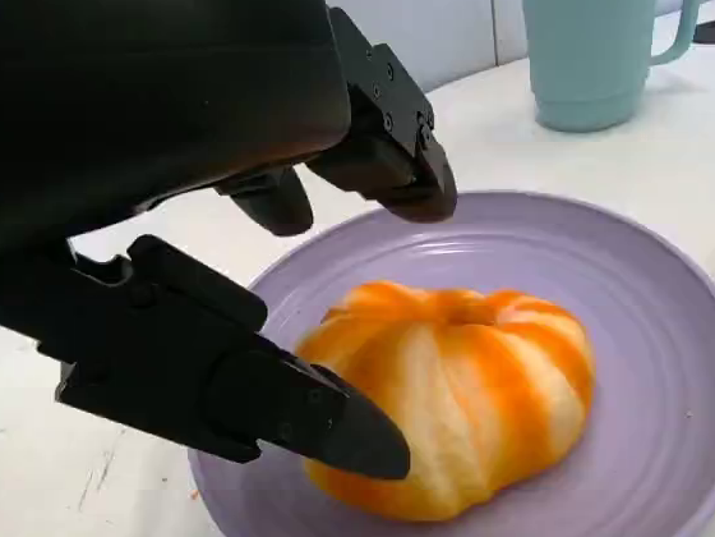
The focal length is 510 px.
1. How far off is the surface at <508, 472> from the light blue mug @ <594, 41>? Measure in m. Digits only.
0.274
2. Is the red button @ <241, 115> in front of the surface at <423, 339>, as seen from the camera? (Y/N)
No red button visible
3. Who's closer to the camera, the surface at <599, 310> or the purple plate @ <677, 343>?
purple plate @ <677, 343>
